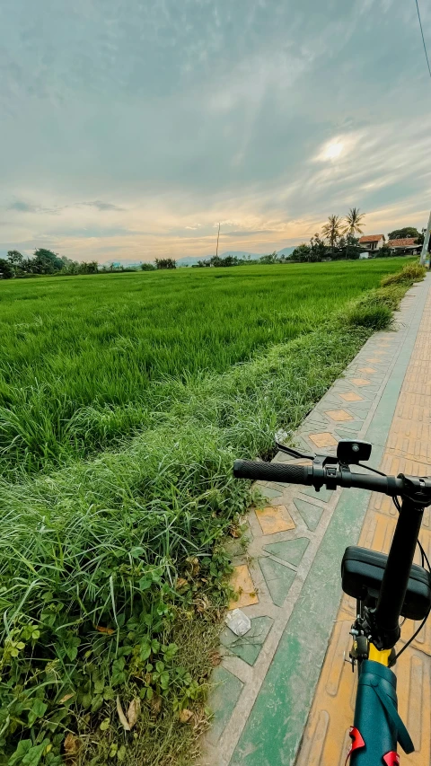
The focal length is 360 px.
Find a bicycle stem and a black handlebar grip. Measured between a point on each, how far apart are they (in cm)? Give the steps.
Bicycle stem: at (395, 576), depth ≈ 61.9 cm
Black handlebar grip: at (272, 471), depth ≈ 57.3 cm
Offset across the image ≈ 29.1 cm
Depth offset = 61.9 − 57.3 = 4.6 cm
Total distance = √(offset across the image² + depth offset²) = √(29.1² + 4.6²) = 29.5 cm
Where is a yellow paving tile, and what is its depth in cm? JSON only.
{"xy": [242, 587], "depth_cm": 107.8}
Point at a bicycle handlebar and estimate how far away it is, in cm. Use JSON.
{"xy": [318, 476], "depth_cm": 56.1}
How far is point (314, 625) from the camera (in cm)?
96.9
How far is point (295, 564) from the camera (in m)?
1.136
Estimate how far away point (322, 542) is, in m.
1.204
